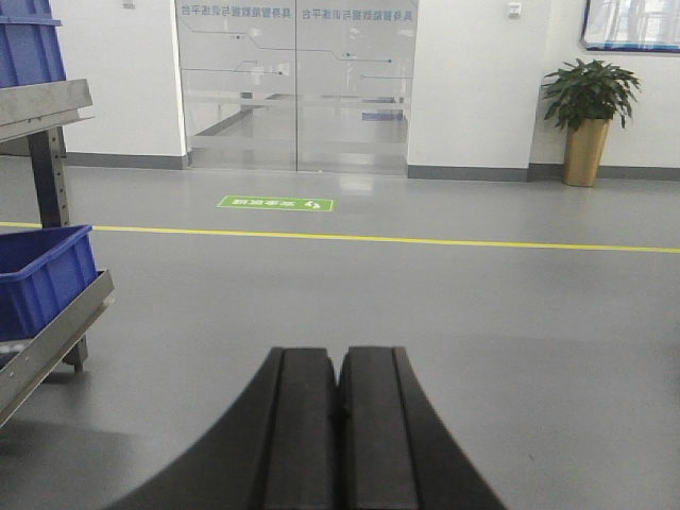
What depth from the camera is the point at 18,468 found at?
1.302 meters

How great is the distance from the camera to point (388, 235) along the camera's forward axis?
9.612 ft

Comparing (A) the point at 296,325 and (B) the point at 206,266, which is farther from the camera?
(B) the point at 206,266

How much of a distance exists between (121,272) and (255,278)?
2.002ft

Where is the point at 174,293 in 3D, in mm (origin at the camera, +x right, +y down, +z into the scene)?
(-641, 256, 2203)

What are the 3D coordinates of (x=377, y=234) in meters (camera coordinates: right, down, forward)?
(0.269, 0.012, 2.945)

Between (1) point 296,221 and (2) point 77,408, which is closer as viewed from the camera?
(2) point 77,408

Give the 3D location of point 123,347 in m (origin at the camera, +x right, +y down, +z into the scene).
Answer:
(-0.698, 0.394, 1.810)

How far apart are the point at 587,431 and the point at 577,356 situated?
16.15 inches

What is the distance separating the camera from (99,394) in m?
1.572

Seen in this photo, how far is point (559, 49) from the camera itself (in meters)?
4.066

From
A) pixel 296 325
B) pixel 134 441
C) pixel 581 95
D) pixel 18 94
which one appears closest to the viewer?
pixel 18 94

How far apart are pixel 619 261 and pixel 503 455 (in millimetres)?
1674

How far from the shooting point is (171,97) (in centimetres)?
409.9

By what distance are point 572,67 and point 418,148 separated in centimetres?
130.7

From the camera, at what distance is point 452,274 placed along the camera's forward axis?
2.454 metres

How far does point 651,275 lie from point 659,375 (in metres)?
0.917

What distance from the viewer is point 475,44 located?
3.879 meters

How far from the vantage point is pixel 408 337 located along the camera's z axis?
6.275 feet

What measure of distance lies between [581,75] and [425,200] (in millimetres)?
1451

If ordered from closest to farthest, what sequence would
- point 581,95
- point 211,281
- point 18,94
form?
1. point 18,94
2. point 211,281
3. point 581,95

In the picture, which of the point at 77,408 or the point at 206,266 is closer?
the point at 77,408

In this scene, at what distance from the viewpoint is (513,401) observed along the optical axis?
1588 mm
